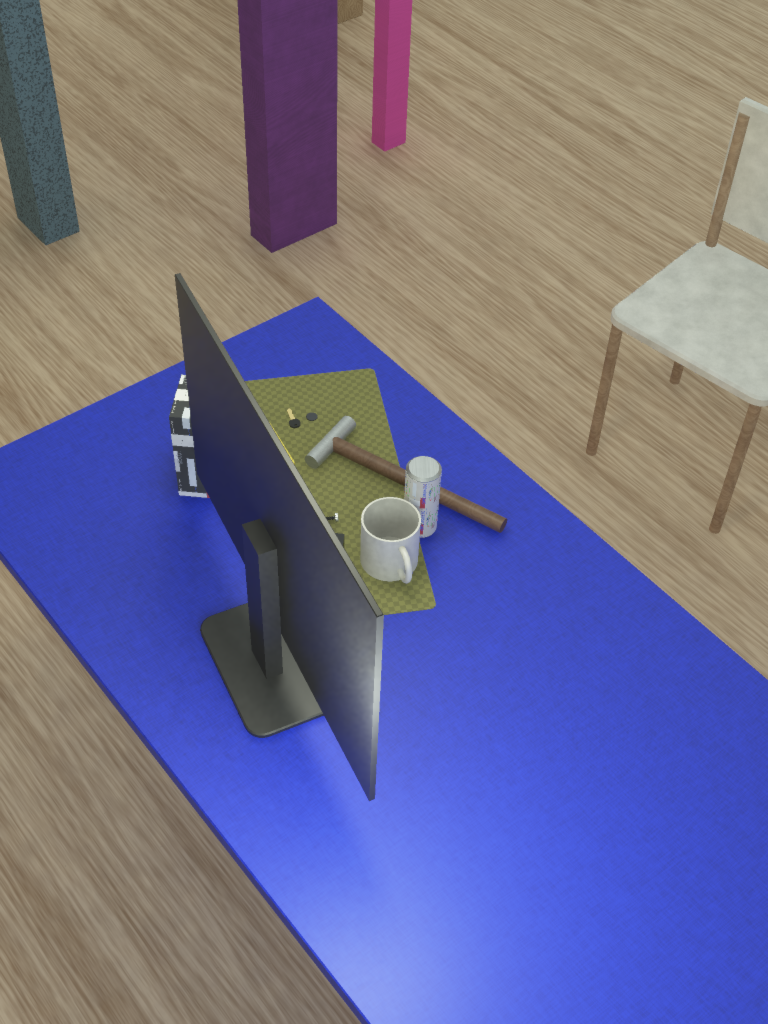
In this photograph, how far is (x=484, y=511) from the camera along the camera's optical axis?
2.019 meters

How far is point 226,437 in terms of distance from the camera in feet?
5.569

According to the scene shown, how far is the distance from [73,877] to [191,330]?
1349mm

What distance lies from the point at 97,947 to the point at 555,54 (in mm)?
3544

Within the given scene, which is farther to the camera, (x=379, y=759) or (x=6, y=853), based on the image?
(x=6, y=853)

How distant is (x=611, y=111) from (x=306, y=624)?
132.45 inches

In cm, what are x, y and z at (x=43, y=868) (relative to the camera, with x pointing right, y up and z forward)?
(-67.2, -70.3, 258.4)

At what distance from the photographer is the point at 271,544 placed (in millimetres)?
1630

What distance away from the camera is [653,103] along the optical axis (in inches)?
178.38

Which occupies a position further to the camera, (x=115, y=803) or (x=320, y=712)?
(x=115, y=803)

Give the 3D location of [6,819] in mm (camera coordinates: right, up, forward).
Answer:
(-765, -623, 2652)

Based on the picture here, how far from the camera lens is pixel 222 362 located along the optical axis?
1.589 metres

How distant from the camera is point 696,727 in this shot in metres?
1.801

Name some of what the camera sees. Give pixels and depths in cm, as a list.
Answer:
- mug (390, 526): 199.0 cm
- hammer (393, 472): 207.2 cm

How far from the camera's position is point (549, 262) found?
12.863 ft

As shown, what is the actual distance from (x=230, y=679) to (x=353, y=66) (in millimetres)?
3350

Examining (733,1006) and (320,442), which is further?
(320,442)

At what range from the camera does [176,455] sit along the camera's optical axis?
1991mm
